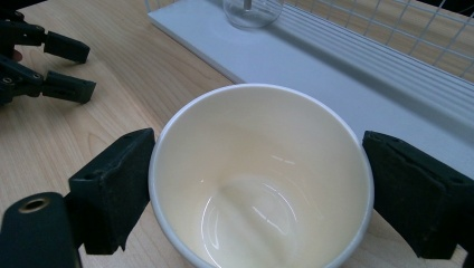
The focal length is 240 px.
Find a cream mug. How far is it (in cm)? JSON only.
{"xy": [262, 187], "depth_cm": 14.6}
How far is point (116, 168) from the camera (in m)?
0.067
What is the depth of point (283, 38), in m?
0.277
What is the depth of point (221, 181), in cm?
14.6
